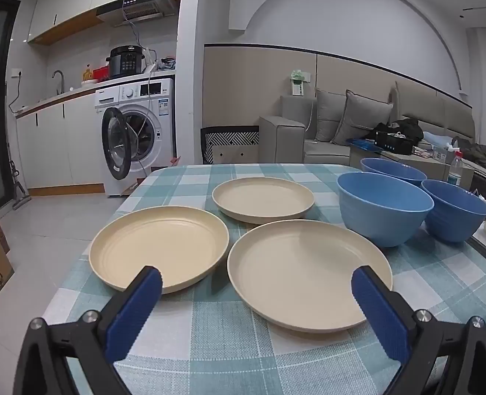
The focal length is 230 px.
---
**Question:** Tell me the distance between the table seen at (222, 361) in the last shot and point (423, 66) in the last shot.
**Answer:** 3.20 m

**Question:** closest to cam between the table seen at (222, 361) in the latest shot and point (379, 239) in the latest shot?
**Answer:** The table seen at (222, 361) in the latest shot

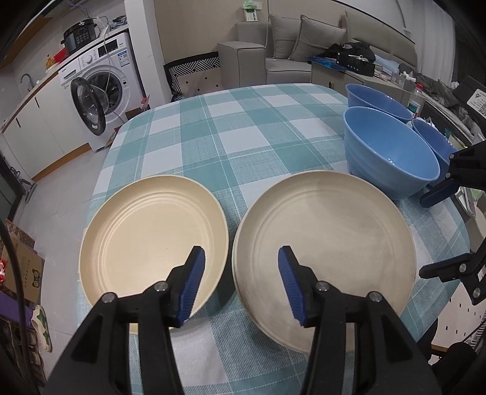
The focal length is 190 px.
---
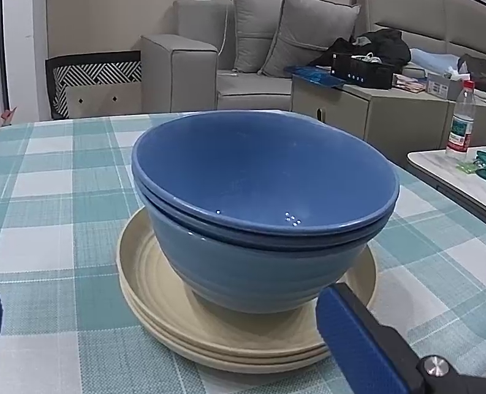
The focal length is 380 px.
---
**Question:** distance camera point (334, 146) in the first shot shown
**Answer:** 1.59 m

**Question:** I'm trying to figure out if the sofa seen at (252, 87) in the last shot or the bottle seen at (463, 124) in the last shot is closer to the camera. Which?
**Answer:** The bottle

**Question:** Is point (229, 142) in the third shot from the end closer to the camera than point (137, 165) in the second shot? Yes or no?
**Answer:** No

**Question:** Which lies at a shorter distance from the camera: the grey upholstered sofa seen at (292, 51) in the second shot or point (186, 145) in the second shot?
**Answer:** Point (186, 145) in the second shot

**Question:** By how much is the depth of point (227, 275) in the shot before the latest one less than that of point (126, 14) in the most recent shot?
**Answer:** 1.59 m

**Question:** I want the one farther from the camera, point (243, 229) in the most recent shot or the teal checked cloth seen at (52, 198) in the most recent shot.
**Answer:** The teal checked cloth seen at (52, 198) in the most recent shot

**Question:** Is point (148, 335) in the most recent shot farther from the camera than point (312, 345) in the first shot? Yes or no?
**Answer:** Yes

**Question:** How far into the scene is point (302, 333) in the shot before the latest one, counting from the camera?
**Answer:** 0.12 m

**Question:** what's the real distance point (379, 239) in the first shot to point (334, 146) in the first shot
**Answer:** 1.48 m

